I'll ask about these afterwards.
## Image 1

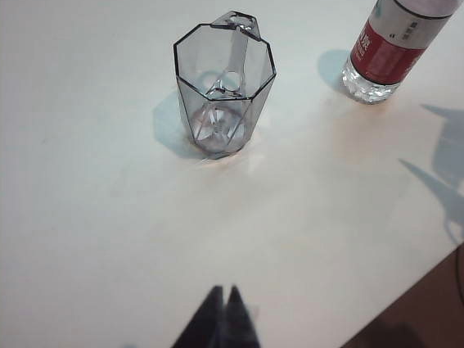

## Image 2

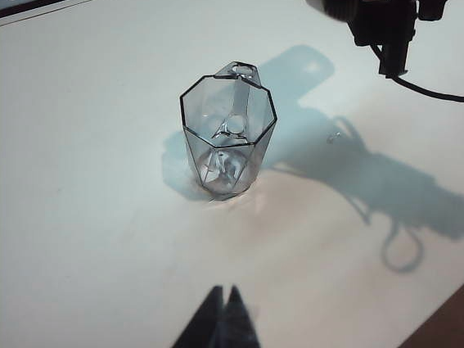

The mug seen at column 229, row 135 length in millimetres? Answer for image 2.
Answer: around 117 millimetres
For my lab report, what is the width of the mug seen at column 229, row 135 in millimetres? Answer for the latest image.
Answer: around 76 millimetres
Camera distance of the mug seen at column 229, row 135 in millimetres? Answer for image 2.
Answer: around 392 millimetres
